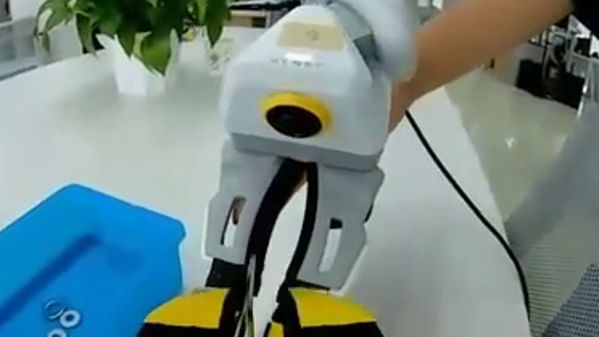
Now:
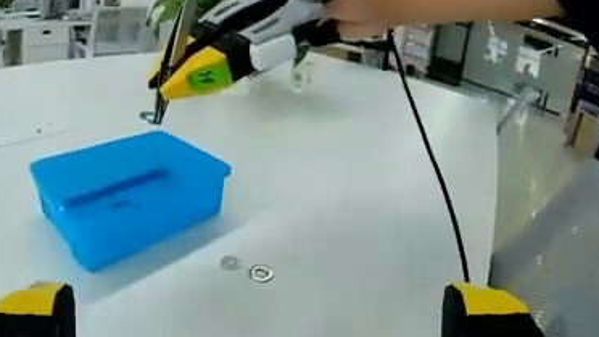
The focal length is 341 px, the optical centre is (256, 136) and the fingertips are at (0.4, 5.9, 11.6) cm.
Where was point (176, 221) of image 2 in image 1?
[129, 316]
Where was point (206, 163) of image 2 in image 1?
[149, 223]
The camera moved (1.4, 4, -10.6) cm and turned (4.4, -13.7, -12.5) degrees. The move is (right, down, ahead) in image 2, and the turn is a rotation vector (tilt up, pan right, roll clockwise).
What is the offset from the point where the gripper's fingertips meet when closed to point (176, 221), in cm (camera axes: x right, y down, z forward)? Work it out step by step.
Match in image 1: (129, 316)
Lens distortion: too large to triangulate
Depth by eye ≈ 29.3 cm
Right of the camera ≈ -7.2 cm
Down from the camera ≈ 7.7 cm
From the fingertips = (right, down, depth) − fingertips = (-7.2, 7.7, 29.3) − (0.4, 5.9, 11.6) = (-7.6, 1.8, 17.7) cm
Between the fingers? no
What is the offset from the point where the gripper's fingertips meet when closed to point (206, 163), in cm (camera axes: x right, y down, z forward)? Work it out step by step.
Match in image 1: (149, 223)
Lens distortion: small
Without the rotation = (149, 223) rotated by (-4.4, 13.7, 12.5) degrees = (214, 230)
Disparity in y = 230 − 163 = 67 px
Pixels from centre = 230 − 136 = 94 px
Depth = (focal length × move down − pixels from centre × move ahead) / disparity = (341 × 4 − 94 × (-10.6)) / 67 = (1364 − (-996.4)) / 67 = 2360.4 / 67 = 35.2 cm
Right of the camera = (x − centre x) × depth / focal length = (206 − 256) × 35.2 / 341 = -5.2 cm
Down from the camera = (y − centre y) × depth / focal length = (163 − 136) × 35.2 / 341 = 2.8 cm
From the fingertips = (right, down, depth) − fingertips = (-5.2, 2.8, 35.2) − (0.4, 5.9, 11.6) = (-5.6, -3.1, 23.6) cm
Between the fingers? no
